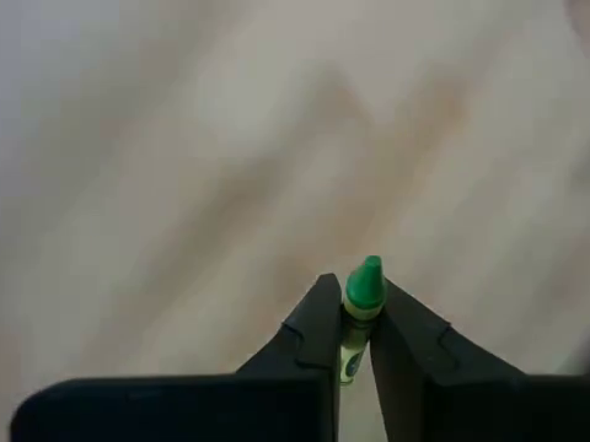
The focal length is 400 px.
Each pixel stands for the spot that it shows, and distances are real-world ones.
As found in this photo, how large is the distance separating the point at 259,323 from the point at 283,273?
0.033m

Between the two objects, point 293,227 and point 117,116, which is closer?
point 117,116

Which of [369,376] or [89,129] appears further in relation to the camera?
[369,376]

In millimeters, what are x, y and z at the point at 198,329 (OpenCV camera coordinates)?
(-53, 60, 224)

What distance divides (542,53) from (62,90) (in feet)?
0.902

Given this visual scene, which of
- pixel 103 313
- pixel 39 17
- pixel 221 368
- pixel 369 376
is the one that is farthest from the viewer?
pixel 369 376

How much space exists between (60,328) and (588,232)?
1.173 ft

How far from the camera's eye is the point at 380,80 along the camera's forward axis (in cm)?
22.0

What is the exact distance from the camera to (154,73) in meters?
0.190

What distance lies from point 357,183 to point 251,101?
0.075m

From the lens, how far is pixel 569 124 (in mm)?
265

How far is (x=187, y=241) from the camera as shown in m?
0.212

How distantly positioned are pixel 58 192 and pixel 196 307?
0.288 ft

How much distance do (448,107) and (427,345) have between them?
204 millimetres

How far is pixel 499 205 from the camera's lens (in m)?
0.263

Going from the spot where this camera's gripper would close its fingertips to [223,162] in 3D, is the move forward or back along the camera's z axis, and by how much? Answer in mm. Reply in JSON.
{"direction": "forward", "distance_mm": 99}

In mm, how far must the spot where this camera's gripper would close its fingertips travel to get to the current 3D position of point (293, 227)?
120

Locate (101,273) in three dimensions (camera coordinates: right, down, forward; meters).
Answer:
(-0.096, 0.026, 0.204)

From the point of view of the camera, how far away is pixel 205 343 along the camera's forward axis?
0.227 meters

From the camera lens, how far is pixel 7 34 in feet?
0.568

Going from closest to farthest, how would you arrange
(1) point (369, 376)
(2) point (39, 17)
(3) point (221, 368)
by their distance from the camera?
1. (2) point (39, 17)
2. (3) point (221, 368)
3. (1) point (369, 376)

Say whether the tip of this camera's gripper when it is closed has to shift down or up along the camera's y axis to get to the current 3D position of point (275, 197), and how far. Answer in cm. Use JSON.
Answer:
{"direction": "up", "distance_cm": 3.3}

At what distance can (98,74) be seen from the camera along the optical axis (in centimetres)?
18.5

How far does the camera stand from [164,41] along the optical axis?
0.188 m

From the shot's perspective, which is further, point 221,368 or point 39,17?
point 221,368

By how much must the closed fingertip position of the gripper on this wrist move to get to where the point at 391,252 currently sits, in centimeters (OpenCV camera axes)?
(4.4, 0.0, 13.8)

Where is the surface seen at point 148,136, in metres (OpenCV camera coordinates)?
(-0.070, -0.040, 0.196)
